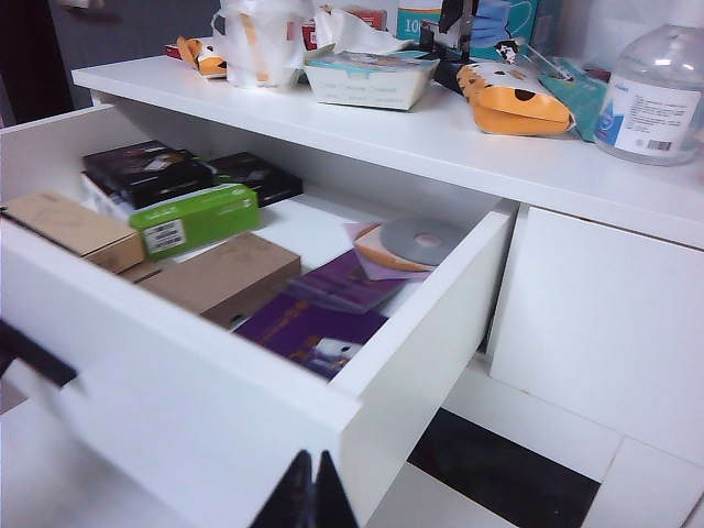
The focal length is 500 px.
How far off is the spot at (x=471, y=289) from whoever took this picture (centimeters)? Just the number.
39.1
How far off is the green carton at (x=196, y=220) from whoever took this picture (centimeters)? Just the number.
54.8
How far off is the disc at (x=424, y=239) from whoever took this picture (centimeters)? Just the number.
59.6
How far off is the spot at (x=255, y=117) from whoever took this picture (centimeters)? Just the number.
50.8
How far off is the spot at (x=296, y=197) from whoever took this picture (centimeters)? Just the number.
69.4
